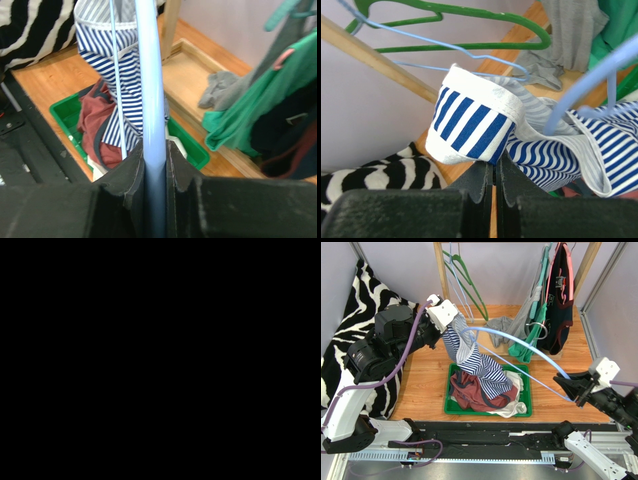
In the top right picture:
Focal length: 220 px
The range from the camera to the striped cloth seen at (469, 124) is 11.3 centimeters.
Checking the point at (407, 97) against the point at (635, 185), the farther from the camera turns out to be the point at (407, 97).
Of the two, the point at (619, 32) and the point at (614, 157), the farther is the point at (619, 32).
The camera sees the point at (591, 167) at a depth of 22.8 centimeters.
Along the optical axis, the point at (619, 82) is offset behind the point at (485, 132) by 43.4 centimeters.
